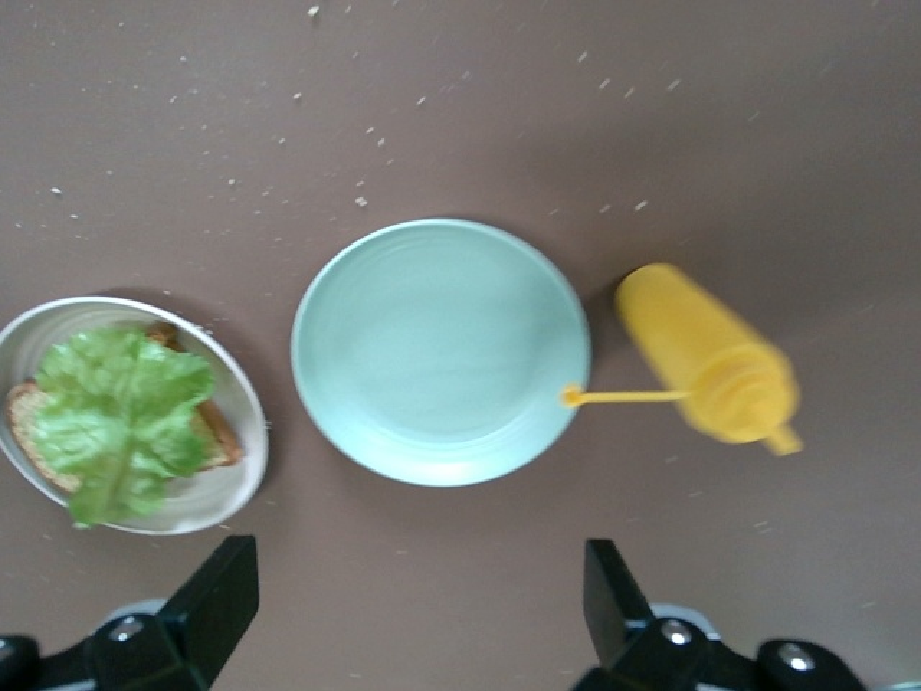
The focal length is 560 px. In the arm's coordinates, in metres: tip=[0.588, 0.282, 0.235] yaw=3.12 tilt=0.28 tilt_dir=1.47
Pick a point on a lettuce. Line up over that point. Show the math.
Lettuce: at (121, 411)
Going straight down, the gripper lands at: (452, 304)
Error right in the picture ≈ -0.223 m
Error up in the picture ≈ -0.062 m
Picture right, in the arm's axes = (cos(yaw), sin(yaw)) = (cos(3.12), sin(3.12)) = (-1.000, 0.022)
Picture up, in the arm's axes = (-sin(yaw), cos(yaw)) = (-0.022, -1.000)
Move = error right * picture right + error up * picture up = -0.223 * (-1.000, 0.022) + (-0.062) * (-0.022, -1.000) = (0.224, 0.057) m
Goal = tip + move = (0.588, 0.282) + (0.224, 0.057) = (0.812, 0.339) m
Distance to move = sqrt(0.224^2 + 0.057^2) = 0.231 m
Lined up before the move (within 0.02 m)? 0.231 >= 0.02, so no
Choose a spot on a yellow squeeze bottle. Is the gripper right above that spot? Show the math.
Yellow squeeze bottle: at (707, 367)
Going straight down, the gripper lands at: (452, 304)
Error right in the picture ≈ 0.121 m
Error up in the picture ≈ 0.012 m (as if seen from straight overhead; perspective puts the point's pixel below the landing spot)
Picture right, in the arm's axes = (cos(yaw), sin(yaw)) = (cos(3.12), sin(3.12)) = (-1.000, 0.022)
Picture up, in the arm's axes = (-sin(yaw), cos(yaw)) = (-0.022, -1.000)
Move = error right * picture right + error up * picture up = 0.121 * (-1.000, 0.022) + 0.012 * (-0.022, -1.000) = (-0.121, -0.009) m
Goal = tip + move = (0.588, 0.282) + (-0.121, -0.009) = (0.467, 0.273) m
Distance to move = sqrt((-0.121)^2 + (-0.009)^2) = 0.121 m
Lined up (within 0.02 m)? 0.121 >= 0.02, so no
